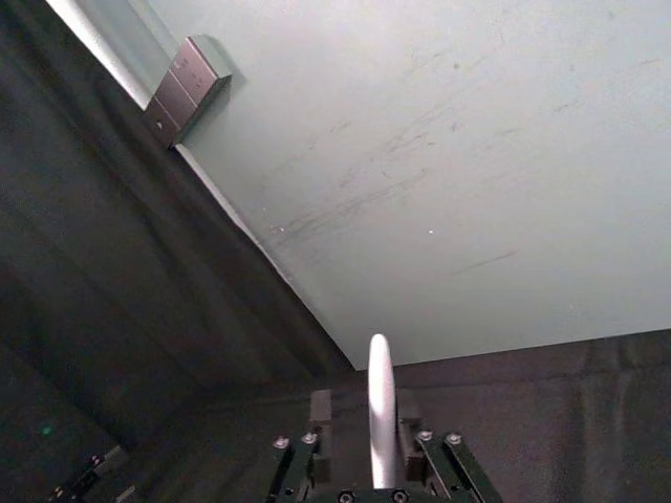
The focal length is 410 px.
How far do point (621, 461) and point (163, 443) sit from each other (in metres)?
0.778

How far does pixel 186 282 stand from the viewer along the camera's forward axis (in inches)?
37.78

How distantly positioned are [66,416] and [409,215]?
0.784m

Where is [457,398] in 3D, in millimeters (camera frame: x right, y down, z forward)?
(115, 137, 384)

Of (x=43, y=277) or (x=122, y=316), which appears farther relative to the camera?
(x=122, y=316)

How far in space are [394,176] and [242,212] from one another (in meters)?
0.416

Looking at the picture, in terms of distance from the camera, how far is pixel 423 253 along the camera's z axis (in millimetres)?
777

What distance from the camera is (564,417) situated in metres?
0.301

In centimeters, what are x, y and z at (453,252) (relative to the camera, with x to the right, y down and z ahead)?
(21.3, -0.1, 74.2)

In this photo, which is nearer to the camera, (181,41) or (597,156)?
(597,156)

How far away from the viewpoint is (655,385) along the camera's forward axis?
0.912 feet

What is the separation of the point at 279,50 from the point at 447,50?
0.287 meters

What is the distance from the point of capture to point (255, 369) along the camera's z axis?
1014mm

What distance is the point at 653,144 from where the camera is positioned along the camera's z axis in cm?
51.1

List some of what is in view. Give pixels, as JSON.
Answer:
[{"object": "handle", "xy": [383, 403]}]

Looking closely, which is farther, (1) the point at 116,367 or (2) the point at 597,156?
(1) the point at 116,367

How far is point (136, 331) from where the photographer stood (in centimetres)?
91.2

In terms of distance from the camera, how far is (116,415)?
87.5cm
